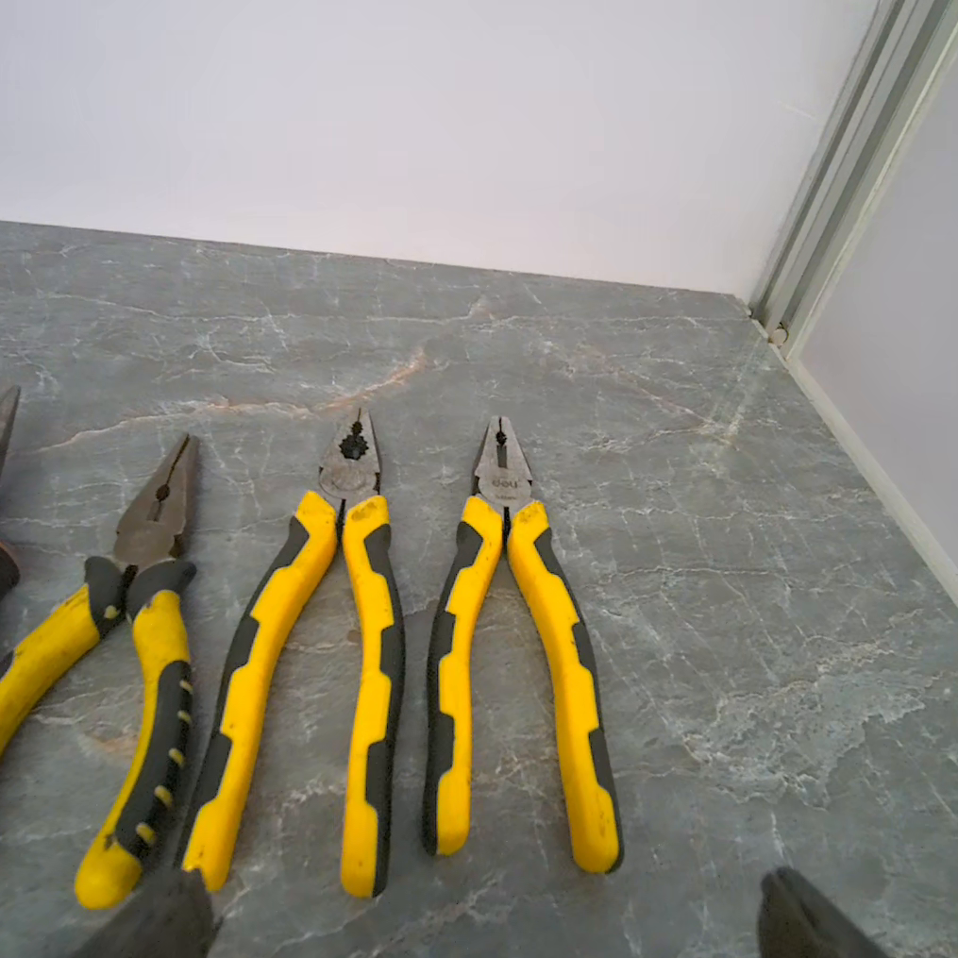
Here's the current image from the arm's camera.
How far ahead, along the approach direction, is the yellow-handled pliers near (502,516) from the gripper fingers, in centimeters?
15.8cm
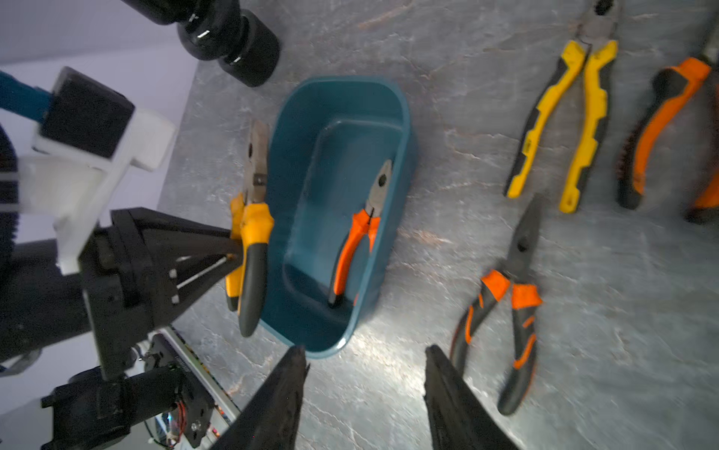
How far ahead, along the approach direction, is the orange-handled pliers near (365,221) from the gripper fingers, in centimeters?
17.3cm
